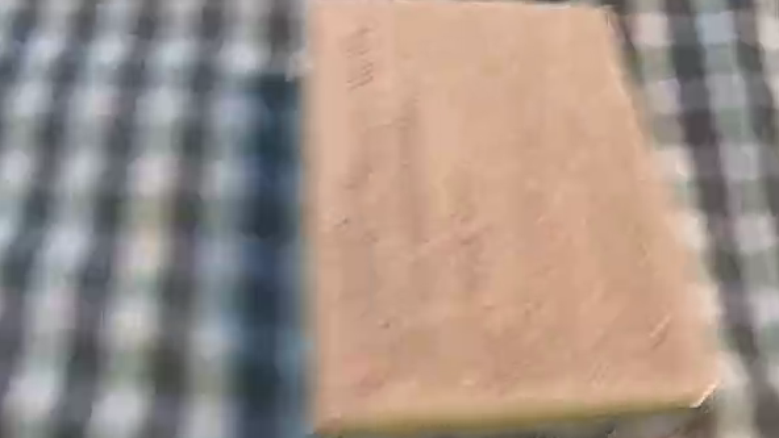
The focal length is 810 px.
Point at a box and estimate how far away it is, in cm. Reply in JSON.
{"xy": [507, 287], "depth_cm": 14.5}
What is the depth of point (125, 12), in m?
0.194
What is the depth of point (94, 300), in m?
0.157
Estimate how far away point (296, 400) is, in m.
0.153
